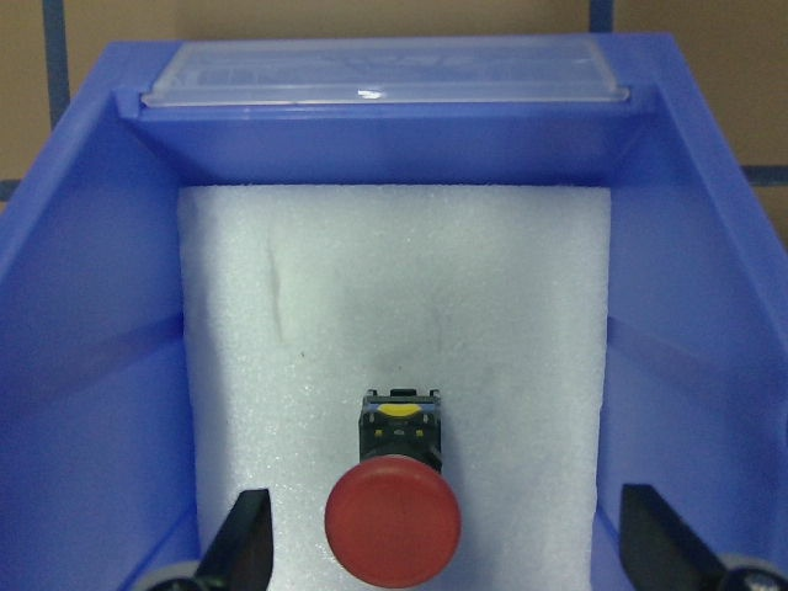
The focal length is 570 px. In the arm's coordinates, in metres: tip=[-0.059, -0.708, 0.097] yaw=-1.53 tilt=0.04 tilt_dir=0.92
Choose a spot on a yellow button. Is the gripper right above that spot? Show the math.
Yellow button: at (400, 411)
Going straight down, the gripper lands at: (441, 502)
Offset right in the image ≈ -0.012 m
Offset up in the image ≈ 0.017 m
Image right, in the arm's axes = (cos(yaw), sin(yaw)) = (cos(-1.53), sin(-1.53)) = (0.041, -0.999)
Image up, in the arm's axes = (-sin(yaw), cos(yaw)) = (0.999, 0.041)
Move = offset right × image right + offset up × image up = -0.012 × (0.041, -0.999) + 0.017 × (0.999, 0.041) = (0.016, 0.013) m
New position = tip + move = (-0.059, -0.708) + (0.016, 0.013) = (-0.043, -0.695) m
Distance to move = √(0.016² + 0.013²) = 0.021 m
Lined up (within 0.02 m)? 0.021 ≥ 0.02, so no
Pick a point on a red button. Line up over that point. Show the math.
Red button: at (392, 511)
Going straight down, the gripper lands at: (441, 502)
Offset right in the image ≈ -0.013 m
Offset up in the image ≈ 0.000 m
Image right, in the arm's axes = (cos(yaw), sin(yaw)) = (cos(-1.53), sin(-1.53)) = (0.041, -0.999)
Image up, in the arm's axes = (-sin(yaw), cos(yaw)) = (0.999, 0.041)
Move = offset right × image right + offset up × image up = -0.013 × (0.041, -0.999) + 0.000 × (0.999, 0.041) = (-0.001, 0.013) m
New position = tip + move = (-0.059, -0.708) + (-0.001, 0.013) = (-0.060, -0.695) m
Distance to move = √((-0.001)² + 0.013²) = 0.013 m
Lined up to begin with (within 0.02 m)? 0.013 < 0.02, so yes
